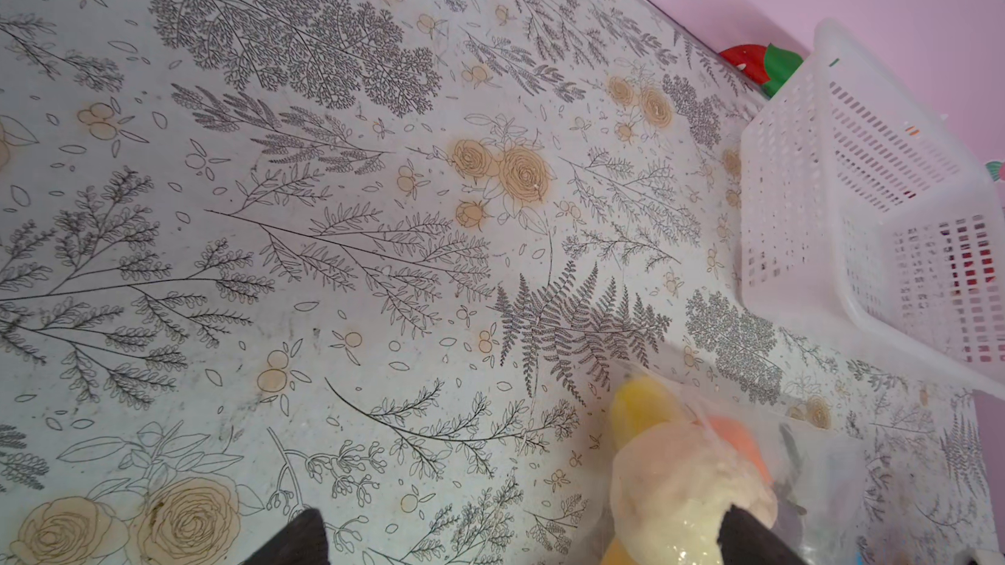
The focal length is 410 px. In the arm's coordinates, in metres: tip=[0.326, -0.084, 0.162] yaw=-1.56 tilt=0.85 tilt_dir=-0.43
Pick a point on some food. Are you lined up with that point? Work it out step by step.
Food: pixel (680, 481)
Where the gripper would land if it went straight down: (398, 472)
Gap right in the image ≈ 0.108 m
Gap up in the image ≈ -0.001 m
Image right, in the arm's axes = (cos(yaw), sin(yaw)) = (cos(-1.56), sin(-1.56)) = (0.011, -1.000)
Image up, in the arm's axes = (-sin(yaw), cos(yaw)) = (1.000, 0.011)
Move = gap right × image right + gap up × image up = 0.108 × (0.011, -1.000) + (-0.001) × (1.000, 0.011) = (0.000, -0.108) m
Target = tip + move = (0.326, -0.084) + (0.000, -0.108) = (0.326, -0.192) m
Length of the move = √(0.000² + (-0.108)²) = 0.108 m
Lined up (within 0.02 m)? 0.108 ≥ 0.02, so no
